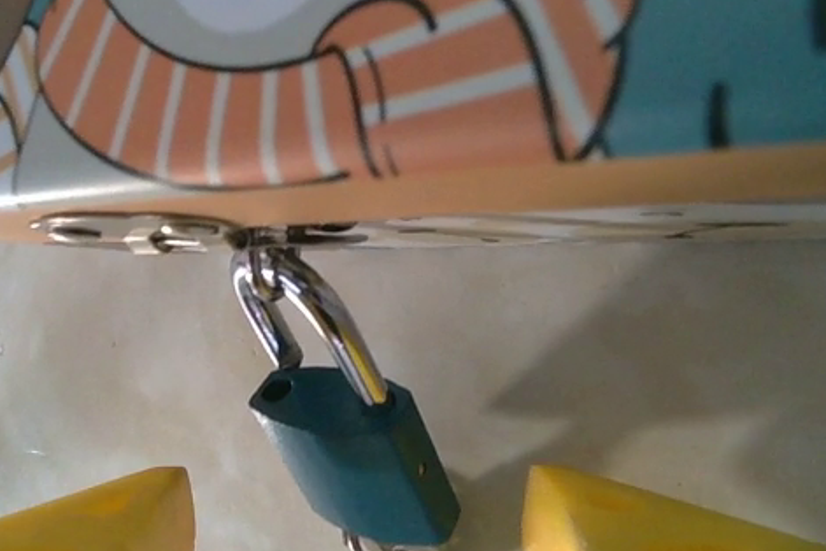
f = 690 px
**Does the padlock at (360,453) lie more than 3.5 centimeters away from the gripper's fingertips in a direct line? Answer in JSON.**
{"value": false}

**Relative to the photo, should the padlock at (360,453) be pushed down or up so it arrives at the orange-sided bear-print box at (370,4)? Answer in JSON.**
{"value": "up"}

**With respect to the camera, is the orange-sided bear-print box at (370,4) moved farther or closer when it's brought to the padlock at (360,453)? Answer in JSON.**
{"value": "farther"}

